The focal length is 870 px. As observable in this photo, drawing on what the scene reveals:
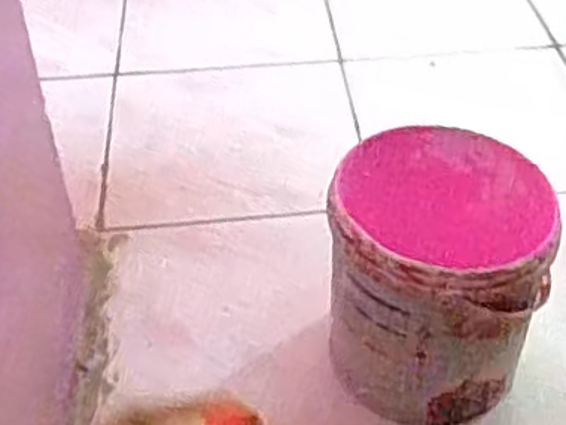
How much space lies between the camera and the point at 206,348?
2.750 feet

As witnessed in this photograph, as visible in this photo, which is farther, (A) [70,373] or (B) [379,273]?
(A) [70,373]

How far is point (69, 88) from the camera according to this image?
113.3cm

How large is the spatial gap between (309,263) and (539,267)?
30.1 centimetres

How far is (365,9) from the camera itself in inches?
60.05

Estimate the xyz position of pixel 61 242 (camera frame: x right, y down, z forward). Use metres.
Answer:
(-0.213, 0.028, 0.847)

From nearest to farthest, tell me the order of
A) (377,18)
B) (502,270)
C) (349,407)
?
(502,270), (349,407), (377,18)

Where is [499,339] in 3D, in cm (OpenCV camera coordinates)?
(16.8, 9.8, 67.2)

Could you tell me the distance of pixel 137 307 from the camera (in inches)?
33.61

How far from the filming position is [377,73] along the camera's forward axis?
3.755 feet

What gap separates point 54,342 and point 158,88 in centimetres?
40.0

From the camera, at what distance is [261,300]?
866 mm

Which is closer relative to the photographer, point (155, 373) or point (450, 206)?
point (450, 206)

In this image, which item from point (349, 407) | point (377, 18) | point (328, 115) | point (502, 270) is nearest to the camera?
point (502, 270)

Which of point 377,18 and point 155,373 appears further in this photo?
point 377,18

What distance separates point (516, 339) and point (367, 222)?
159mm

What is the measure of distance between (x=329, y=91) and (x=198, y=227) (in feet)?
0.96

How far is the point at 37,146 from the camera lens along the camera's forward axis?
809 mm

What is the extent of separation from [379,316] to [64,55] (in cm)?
72.2

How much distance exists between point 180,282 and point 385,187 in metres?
0.29

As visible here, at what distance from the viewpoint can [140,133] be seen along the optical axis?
1043 millimetres

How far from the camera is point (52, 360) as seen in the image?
838 millimetres

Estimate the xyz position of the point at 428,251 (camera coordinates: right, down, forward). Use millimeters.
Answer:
(104, 28, 621)
